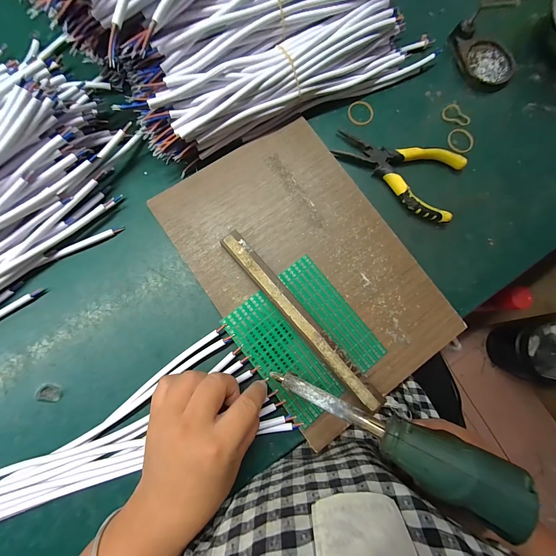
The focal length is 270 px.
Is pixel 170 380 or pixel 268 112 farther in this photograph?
pixel 268 112

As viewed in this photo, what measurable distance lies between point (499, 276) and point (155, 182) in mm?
388

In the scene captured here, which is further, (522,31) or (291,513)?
(522,31)

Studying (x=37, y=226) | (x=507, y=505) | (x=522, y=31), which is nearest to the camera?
(x=507, y=505)

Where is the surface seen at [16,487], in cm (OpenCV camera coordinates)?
(-22.1, 17.7, 22.9)

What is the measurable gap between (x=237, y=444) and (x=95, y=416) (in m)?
0.147

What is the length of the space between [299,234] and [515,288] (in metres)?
0.712

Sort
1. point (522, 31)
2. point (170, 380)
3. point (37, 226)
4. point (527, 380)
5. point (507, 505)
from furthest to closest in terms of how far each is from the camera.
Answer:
point (527, 380)
point (522, 31)
point (37, 226)
point (170, 380)
point (507, 505)

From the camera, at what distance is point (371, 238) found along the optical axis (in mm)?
293

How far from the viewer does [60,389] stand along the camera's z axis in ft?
0.829

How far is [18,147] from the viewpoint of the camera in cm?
23.0

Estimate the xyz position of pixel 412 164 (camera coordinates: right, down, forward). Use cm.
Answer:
(15.6, -13.2, 31.7)

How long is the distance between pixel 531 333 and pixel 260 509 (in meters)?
0.967

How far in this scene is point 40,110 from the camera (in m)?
0.226

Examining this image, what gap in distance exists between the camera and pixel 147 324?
269mm

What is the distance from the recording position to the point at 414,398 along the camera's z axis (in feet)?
1.230

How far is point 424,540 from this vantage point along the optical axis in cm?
16.5

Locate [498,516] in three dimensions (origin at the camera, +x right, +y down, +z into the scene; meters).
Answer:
(0.132, 0.142, 0.162)

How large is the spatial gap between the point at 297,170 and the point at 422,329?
21.4 cm

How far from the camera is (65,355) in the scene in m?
0.258

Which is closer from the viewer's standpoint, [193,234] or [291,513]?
[291,513]

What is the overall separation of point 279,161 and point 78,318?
26.0 centimetres

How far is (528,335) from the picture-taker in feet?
2.622
